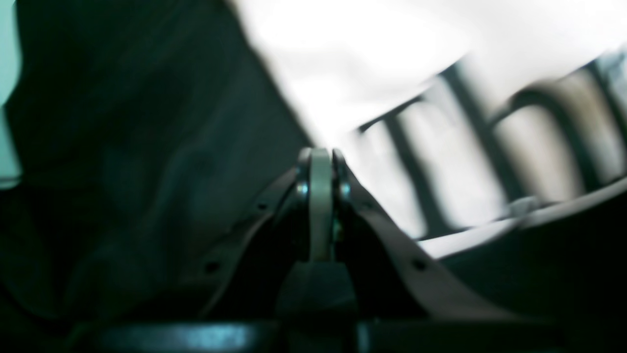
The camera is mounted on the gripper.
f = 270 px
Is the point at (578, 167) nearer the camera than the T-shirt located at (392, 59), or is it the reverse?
The point at (578, 167).

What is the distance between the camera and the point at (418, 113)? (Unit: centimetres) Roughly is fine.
14 cm.

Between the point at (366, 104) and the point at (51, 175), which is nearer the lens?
The point at (366, 104).

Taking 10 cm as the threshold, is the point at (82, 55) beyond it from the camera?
Yes.

